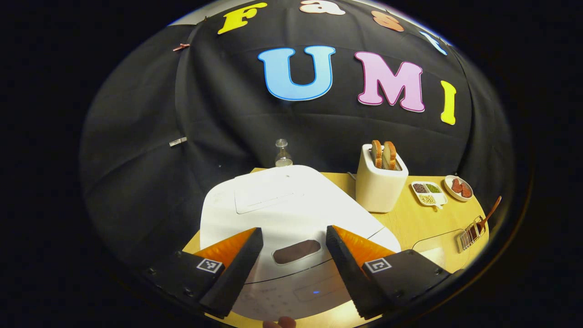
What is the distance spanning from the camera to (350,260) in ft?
0.257

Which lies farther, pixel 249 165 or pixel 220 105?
pixel 249 165

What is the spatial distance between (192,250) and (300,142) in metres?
0.610

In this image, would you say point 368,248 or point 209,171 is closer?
point 368,248

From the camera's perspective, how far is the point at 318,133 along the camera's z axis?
23.18 inches

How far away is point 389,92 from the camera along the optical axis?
1.389ft

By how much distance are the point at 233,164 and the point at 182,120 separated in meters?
0.415

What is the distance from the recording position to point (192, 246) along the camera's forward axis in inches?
11.08

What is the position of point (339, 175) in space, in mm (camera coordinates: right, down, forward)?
(208, 46, 614)

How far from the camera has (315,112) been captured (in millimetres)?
549

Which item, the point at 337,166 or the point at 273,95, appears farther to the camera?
the point at 337,166

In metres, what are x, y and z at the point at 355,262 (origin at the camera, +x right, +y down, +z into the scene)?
(0.045, 0.078, 0.075)

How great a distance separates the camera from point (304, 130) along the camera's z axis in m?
0.594

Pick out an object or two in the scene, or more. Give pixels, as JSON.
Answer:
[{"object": "dark oval button", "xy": [297, 251]}, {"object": "white rice cooker", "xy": [283, 205]}, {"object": "wire chopstick holder", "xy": [468, 232]}]

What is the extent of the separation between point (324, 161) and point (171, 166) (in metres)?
0.785

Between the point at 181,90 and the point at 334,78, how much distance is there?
2.549 feet

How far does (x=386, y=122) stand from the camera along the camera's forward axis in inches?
19.25

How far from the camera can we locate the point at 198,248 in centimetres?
27.6
